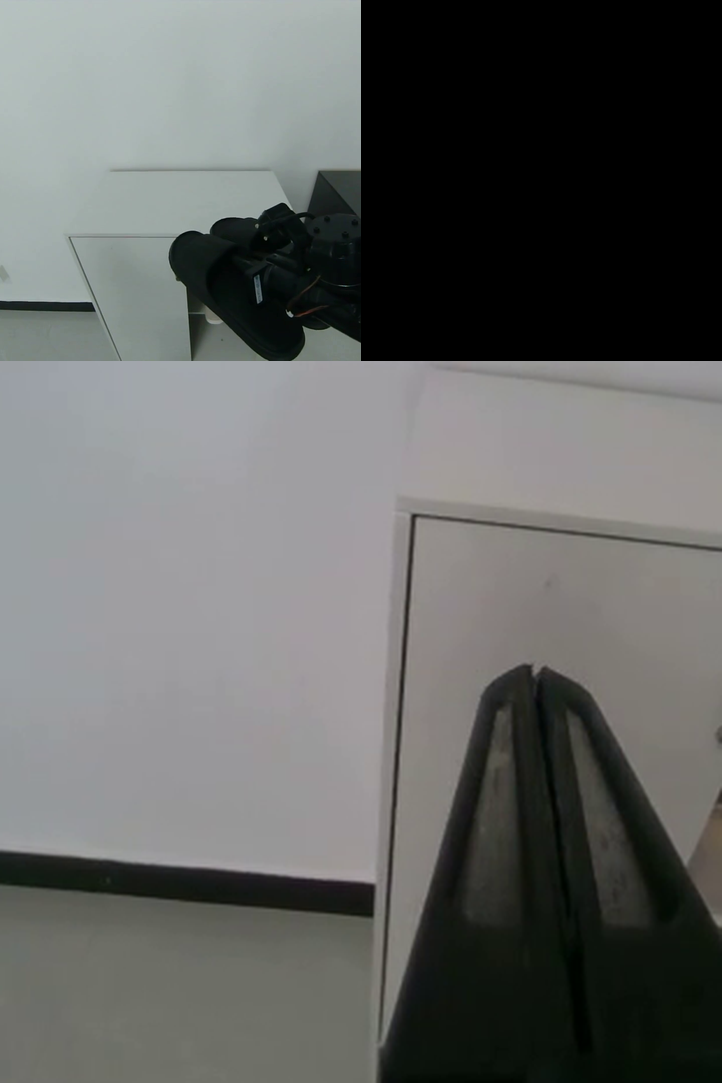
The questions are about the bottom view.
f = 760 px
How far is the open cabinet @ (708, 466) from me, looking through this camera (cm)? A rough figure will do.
47 cm
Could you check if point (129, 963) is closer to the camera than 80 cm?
no
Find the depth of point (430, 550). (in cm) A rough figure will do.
41 cm
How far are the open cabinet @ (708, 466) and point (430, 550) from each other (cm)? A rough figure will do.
21 cm
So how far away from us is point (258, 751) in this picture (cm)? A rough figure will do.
91 cm
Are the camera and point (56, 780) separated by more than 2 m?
no
